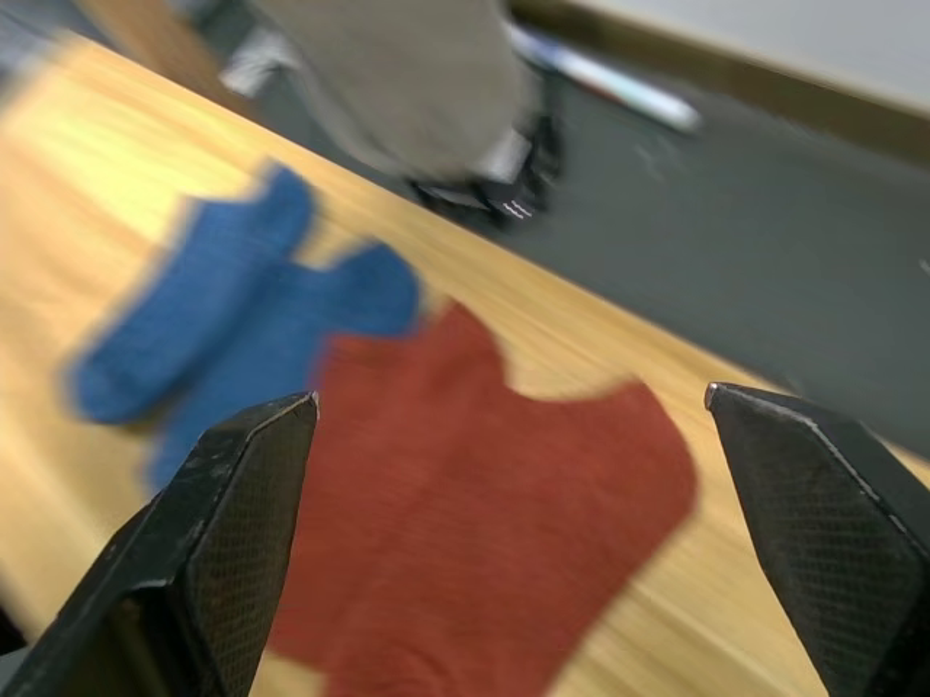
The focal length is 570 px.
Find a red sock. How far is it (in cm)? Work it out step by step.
Position in the image: (557, 497)
Endpoints: (418, 500), (600, 611)
Apparent size = √((600 − 418)² + (611 − 500)²) = 213 px
Physical size ≈ 8.5 cm
Depth = focal length × physical size ÷ apparent size = 570 × 8.5 ÷ 213 = 22.7 cm
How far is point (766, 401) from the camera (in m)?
0.09
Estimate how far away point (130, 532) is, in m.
0.06
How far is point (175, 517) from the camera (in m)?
0.06
